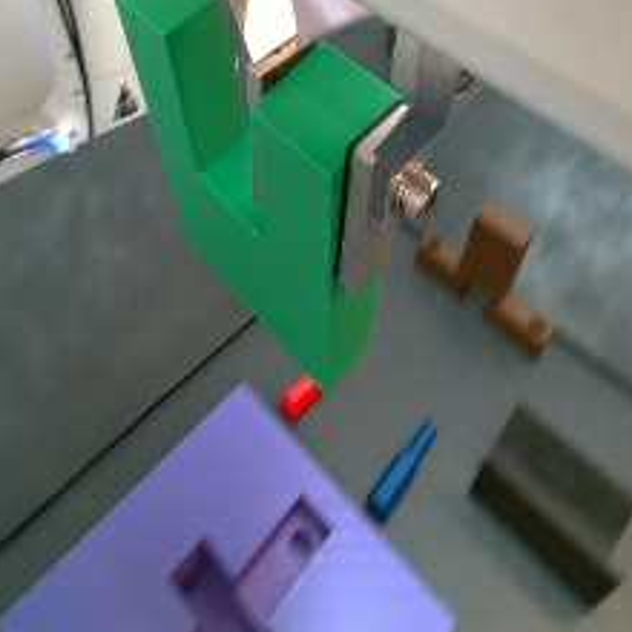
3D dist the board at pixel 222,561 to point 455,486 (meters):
0.24
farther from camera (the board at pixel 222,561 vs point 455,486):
point 455,486
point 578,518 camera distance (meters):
0.44
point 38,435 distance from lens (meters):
0.39
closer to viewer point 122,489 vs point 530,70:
point 530,70
